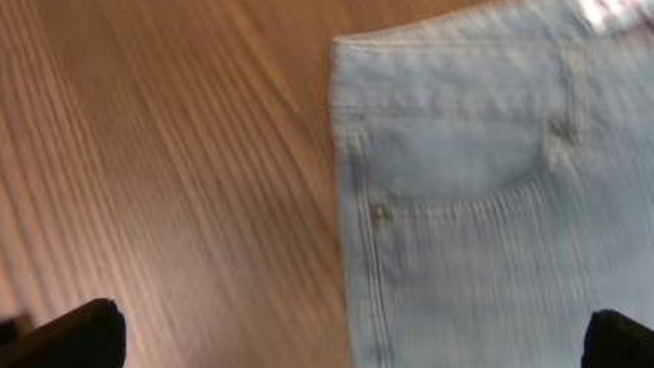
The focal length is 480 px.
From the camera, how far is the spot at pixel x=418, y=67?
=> About 27.5 cm.
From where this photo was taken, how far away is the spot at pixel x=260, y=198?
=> 28.4 cm, roughly.
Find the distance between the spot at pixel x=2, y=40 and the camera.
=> Its depth is about 30.4 cm.
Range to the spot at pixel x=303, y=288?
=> It's roughly 28.0 cm from the lens.
